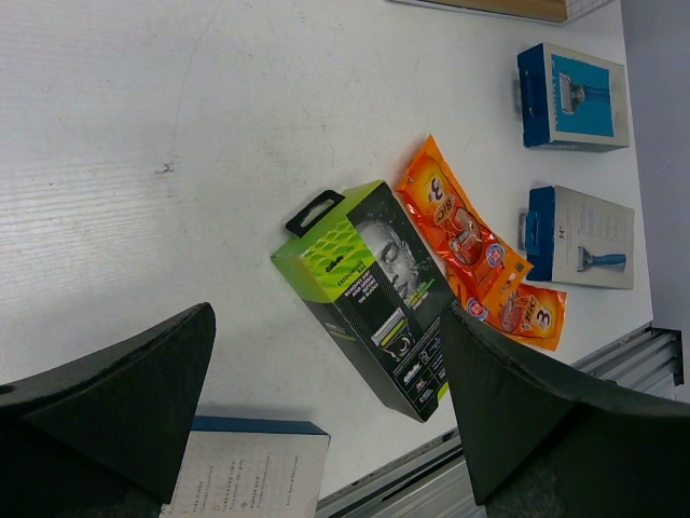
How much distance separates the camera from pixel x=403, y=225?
341 mm
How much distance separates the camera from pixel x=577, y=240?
506 mm
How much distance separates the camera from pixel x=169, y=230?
300 mm
